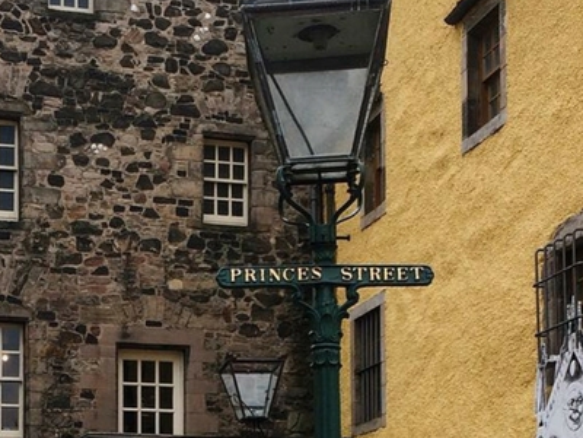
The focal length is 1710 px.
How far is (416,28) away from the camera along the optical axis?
17242mm

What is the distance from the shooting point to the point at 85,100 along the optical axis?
19721mm

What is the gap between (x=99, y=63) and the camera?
65.2ft

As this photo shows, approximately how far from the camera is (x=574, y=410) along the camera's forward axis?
1307 centimetres

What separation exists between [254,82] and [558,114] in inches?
313

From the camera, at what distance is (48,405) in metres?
18.9

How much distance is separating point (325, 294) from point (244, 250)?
14127 millimetres

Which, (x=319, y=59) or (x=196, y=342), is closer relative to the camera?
(x=319, y=59)

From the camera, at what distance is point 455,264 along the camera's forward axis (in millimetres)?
15759

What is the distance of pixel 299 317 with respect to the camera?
2014 cm

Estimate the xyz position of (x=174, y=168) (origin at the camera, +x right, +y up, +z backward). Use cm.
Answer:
(-137, 59, -1998)

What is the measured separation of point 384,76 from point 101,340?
437cm

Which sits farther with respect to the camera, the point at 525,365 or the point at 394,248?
the point at 394,248

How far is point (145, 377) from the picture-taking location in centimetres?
1961

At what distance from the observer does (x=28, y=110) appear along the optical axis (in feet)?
63.8

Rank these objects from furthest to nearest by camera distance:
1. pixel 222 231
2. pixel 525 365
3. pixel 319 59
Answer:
pixel 222 231 → pixel 525 365 → pixel 319 59

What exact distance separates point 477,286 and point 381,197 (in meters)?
3.44

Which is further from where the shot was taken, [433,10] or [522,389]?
[433,10]

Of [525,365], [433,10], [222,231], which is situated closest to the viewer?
[525,365]

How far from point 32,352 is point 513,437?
667 centimetres

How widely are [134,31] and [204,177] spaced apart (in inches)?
74.7

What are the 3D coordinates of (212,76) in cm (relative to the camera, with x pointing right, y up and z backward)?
(-94, 168, -2029)

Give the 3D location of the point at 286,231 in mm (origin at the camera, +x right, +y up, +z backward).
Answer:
(-61, -146, -20213)
